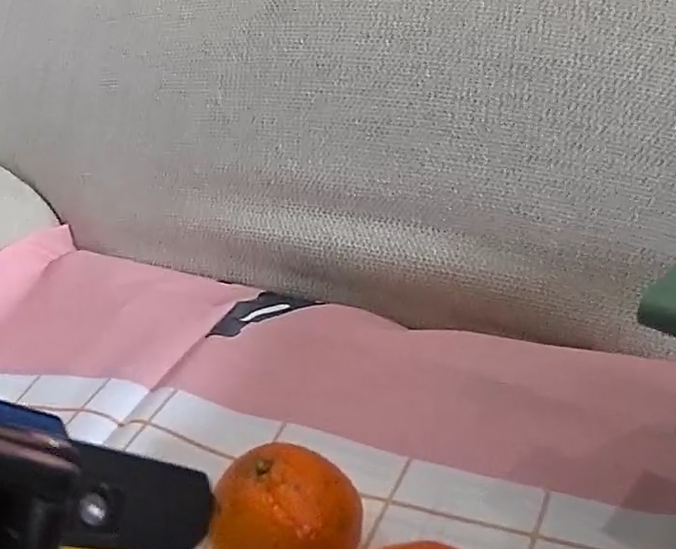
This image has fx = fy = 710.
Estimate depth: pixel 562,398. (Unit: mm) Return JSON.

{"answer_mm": 258}

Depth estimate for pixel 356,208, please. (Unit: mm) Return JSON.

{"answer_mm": 360}

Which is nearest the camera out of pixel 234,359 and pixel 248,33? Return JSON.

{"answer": "pixel 234,359"}

